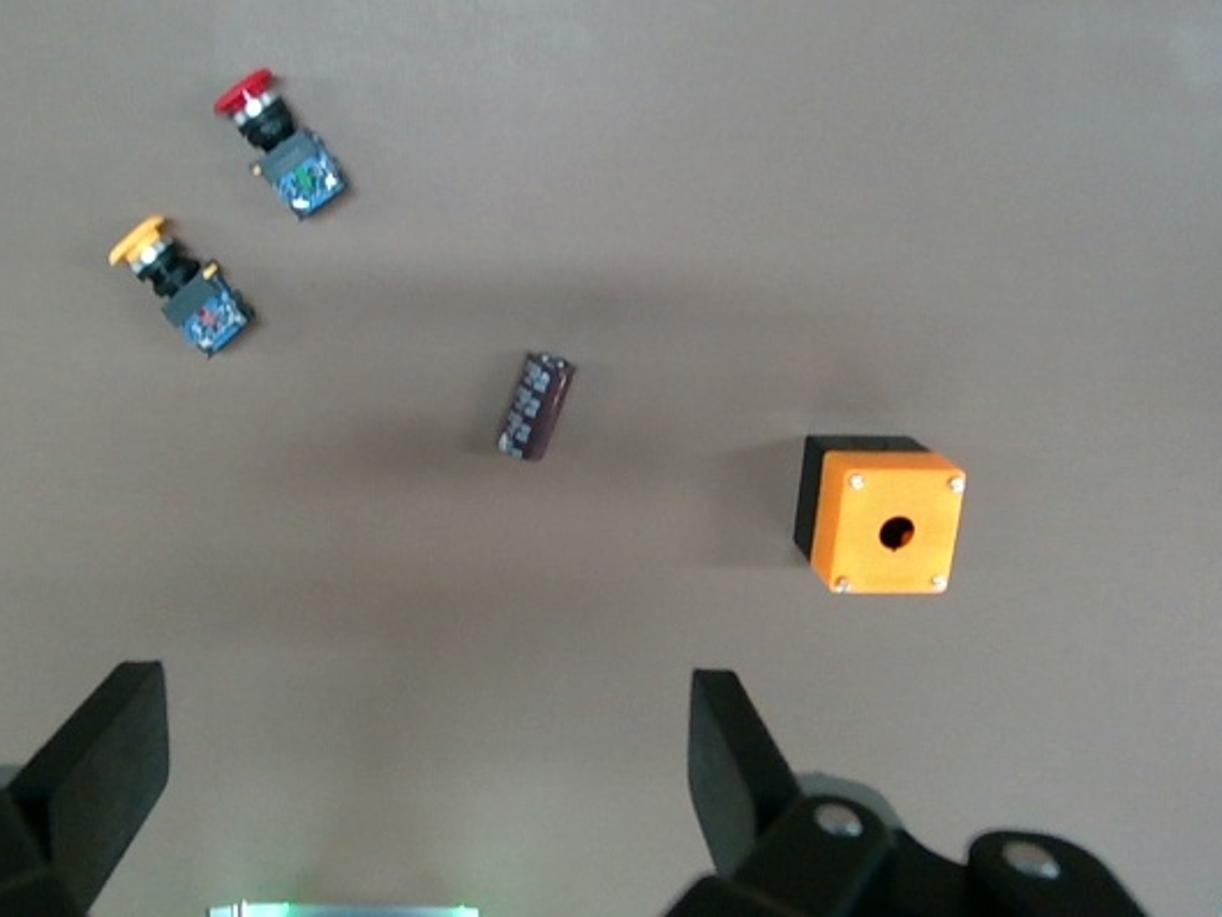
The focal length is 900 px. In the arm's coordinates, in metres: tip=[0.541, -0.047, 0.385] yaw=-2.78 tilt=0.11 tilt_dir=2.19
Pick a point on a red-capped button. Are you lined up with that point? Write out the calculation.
Red-capped button: pixel (262, 79)
Going straight down, the gripper lands at: (452, 321)
Error right in the image ≈ -0.099 m
Error up in the image ≈ 0.140 m
Image right, in the arm's axes = (cos(yaw), sin(yaw)) = (cos(-2.78), sin(-2.78)) = (-0.935, -0.354)
Image up, in the arm's axes = (-sin(yaw), cos(yaw)) = (0.354, -0.935)
Move = error right * image right + error up * image up = -0.099 * (-0.935, -0.354) + 0.140 * (0.354, -0.935) = (0.142, -0.096) m
New position = tip + move = (0.541, -0.047) + (0.142, -0.096) = (0.683, -0.143) m
Length of the move = sqrt(0.142^2 + (-0.096)^2) = 0.171 m
Lined up (within 0.02 m)? 0.171 >= 0.02, so no
